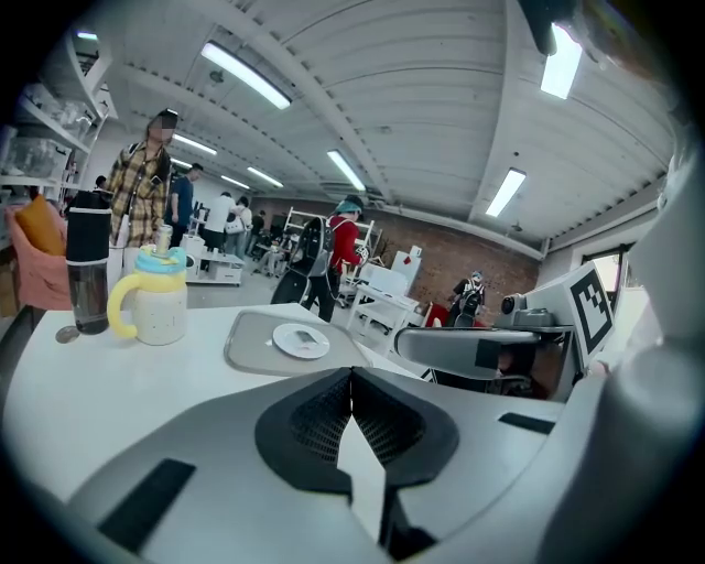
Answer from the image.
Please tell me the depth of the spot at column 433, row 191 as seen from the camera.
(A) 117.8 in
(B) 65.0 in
A
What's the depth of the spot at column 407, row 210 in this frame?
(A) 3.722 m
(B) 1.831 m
A
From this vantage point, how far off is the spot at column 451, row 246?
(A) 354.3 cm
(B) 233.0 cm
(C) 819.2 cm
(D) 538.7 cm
A
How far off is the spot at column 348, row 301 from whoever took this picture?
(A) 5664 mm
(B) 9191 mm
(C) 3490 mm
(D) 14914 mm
C
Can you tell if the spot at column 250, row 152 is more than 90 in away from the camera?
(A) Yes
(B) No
A
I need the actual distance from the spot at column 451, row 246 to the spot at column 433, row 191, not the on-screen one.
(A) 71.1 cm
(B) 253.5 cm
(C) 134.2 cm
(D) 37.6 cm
C
